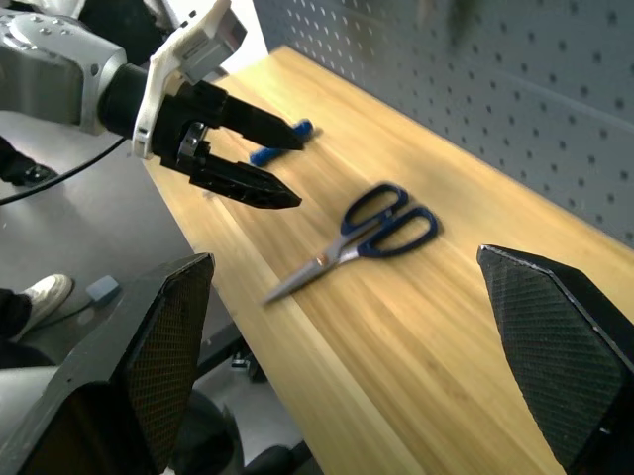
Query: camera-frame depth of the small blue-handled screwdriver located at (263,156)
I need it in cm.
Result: 46
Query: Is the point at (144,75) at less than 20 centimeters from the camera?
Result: No
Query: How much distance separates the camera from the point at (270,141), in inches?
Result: 13
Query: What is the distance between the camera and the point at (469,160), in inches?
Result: 15
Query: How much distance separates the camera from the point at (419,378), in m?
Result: 0.28
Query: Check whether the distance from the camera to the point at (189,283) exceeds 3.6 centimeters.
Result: Yes
